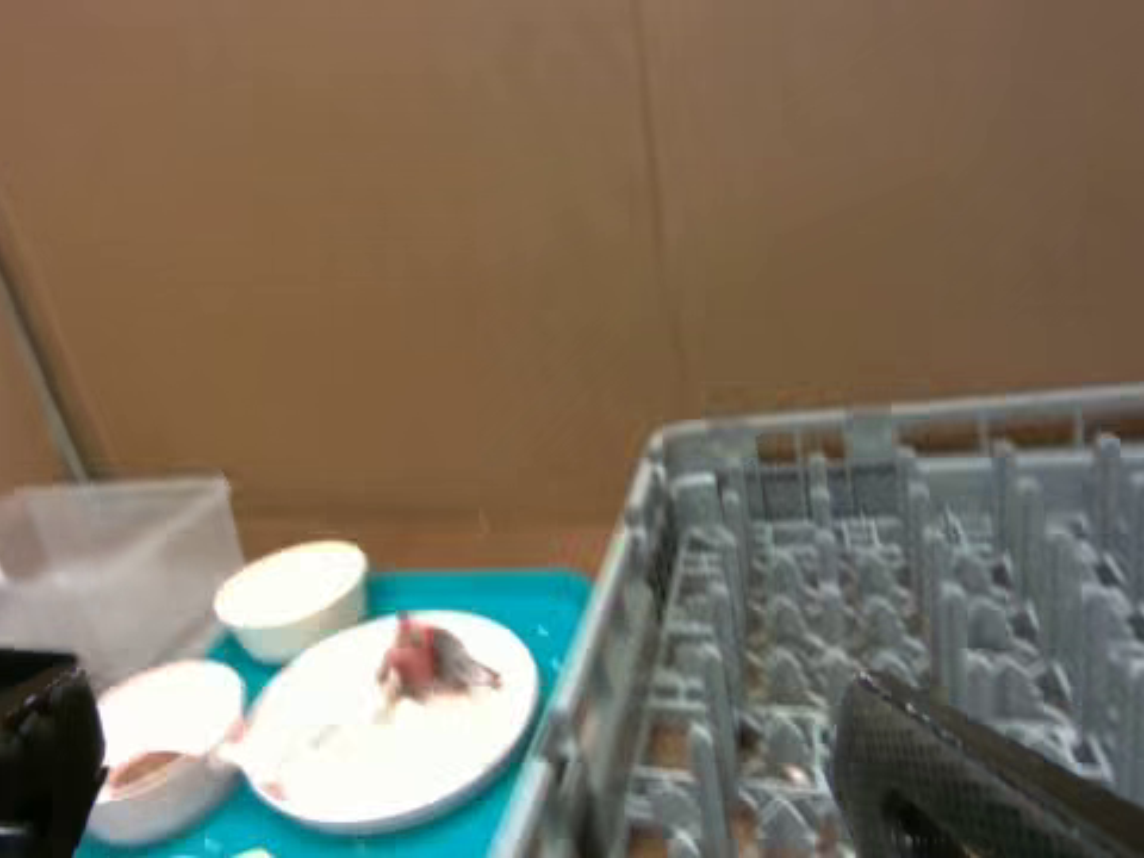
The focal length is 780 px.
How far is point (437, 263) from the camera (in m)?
0.69
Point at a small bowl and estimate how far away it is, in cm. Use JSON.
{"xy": [263, 611], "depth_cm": 62.3}
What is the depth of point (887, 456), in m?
0.55
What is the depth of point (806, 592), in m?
0.50
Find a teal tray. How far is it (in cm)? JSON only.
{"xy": [532, 599], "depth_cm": 59.8}
